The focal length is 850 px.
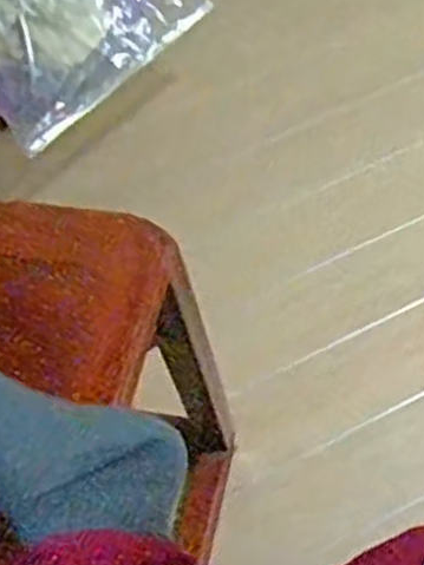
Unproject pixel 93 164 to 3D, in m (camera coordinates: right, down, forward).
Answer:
(-0.150, -0.153, 1.151)

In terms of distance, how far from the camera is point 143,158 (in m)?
1.185

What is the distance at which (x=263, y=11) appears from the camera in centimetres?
184.6

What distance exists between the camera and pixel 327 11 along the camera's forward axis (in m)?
1.930

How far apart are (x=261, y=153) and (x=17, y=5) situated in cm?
37.8

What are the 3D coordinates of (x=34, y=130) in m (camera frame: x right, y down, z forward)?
(-0.222, -0.193, 1.139)

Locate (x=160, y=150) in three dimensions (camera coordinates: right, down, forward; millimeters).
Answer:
(-67, -180, 1198)

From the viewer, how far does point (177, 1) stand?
120.2 cm

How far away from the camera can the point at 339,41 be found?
1.962 metres

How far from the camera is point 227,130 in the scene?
1.253 meters

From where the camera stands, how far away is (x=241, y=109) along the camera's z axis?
126.5cm

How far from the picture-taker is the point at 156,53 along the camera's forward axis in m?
1.189

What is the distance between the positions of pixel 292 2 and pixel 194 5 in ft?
2.390

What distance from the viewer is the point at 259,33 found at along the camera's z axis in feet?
6.075
